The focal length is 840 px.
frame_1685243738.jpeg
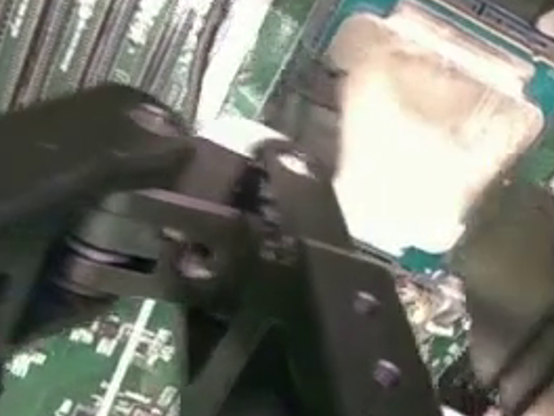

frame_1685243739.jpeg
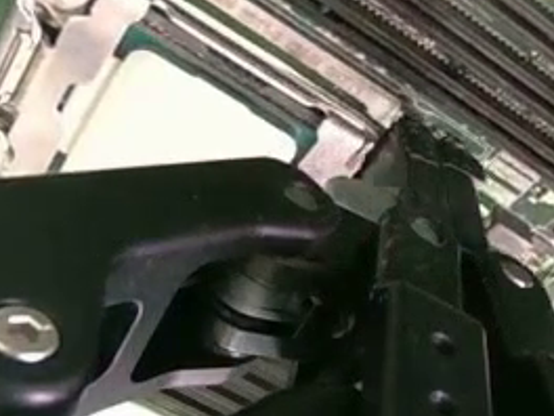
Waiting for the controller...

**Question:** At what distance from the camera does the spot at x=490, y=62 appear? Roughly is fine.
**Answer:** Roughly 156 mm

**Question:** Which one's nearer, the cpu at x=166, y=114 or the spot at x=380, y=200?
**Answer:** The spot at x=380, y=200

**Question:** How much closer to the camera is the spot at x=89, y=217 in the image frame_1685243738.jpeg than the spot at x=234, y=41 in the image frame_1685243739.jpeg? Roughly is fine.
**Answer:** 63 mm

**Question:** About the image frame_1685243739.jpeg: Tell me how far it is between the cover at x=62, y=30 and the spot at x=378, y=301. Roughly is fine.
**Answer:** Roughly 97 mm

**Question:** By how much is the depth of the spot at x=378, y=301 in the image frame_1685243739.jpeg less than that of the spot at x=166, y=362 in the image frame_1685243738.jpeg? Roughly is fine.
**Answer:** 108 mm

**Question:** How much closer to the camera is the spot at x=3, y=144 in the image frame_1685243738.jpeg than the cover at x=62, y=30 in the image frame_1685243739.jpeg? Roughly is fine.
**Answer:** 72 mm

